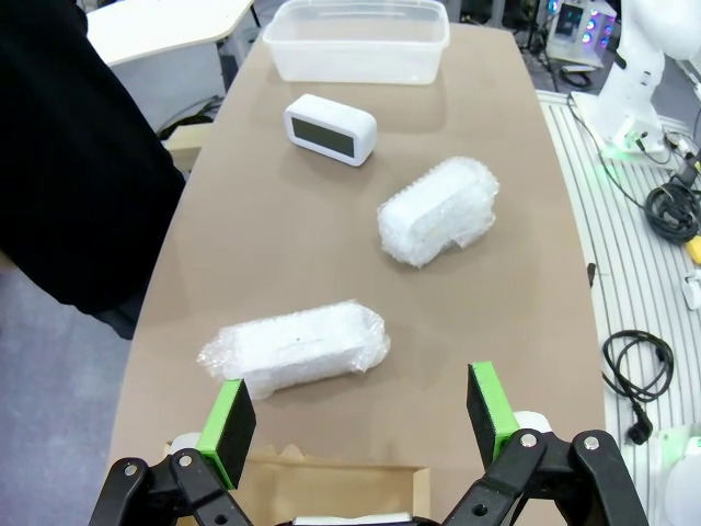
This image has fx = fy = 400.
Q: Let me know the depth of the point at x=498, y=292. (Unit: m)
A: 0.475
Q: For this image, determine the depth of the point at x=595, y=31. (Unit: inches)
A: 79.7
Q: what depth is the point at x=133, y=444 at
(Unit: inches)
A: 15.7
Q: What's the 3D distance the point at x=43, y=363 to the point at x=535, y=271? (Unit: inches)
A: 78.6
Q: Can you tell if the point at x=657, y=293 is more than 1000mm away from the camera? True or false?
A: False
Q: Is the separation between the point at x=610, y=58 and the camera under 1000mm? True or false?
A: False
